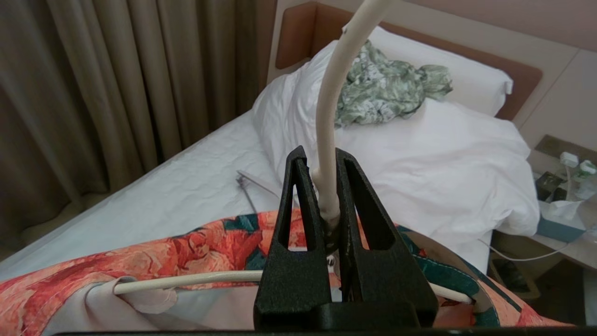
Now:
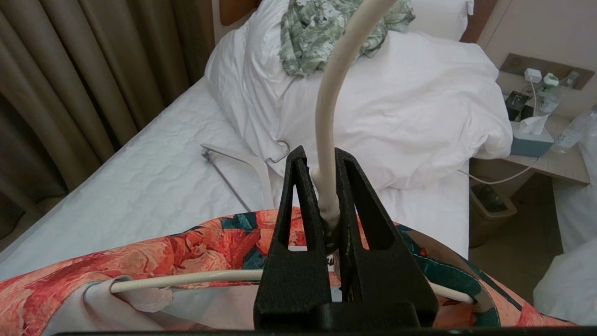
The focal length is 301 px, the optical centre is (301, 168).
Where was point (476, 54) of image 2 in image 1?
[509, 131]
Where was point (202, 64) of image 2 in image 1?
[251, 99]
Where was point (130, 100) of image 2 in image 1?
[182, 120]
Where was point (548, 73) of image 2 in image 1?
[585, 159]
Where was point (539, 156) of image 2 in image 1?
[569, 241]
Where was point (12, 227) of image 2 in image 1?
[56, 213]
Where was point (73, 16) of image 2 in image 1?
[154, 44]
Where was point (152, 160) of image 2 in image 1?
[191, 176]
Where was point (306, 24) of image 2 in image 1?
[351, 81]
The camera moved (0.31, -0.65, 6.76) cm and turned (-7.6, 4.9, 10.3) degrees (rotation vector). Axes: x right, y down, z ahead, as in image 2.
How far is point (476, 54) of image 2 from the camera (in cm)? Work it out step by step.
Match in image 1: (509, 131)
Lens distortion: small
Without the rotation = (509, 131) rotated by (7.6, -4.9, -10.3) degrees = (466, 59)
Disparity in x = 466 − 476 = -10 px
Pixels from centre = 466 − 301 = 165 px
Depth = (focal length × move right − pixels from centre × move ahead) / disparity = (301 × 0.31 − 165 × 6.76) / (-10) = (93.31 − 1115.4) / (-10) = -1022.09 / (-10) = 102.2 cm
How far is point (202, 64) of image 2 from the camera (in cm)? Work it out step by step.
Match in image 1: (251, 99)
Lens distortion: small
Without the rotation = (251, 99) rotated by (7.6, -4.9, -10.3) degrees = (206, 67)
Disparity in x = 206 − 202 = 4 px, too small to triangulate
Depth ≈ 193.3 cm
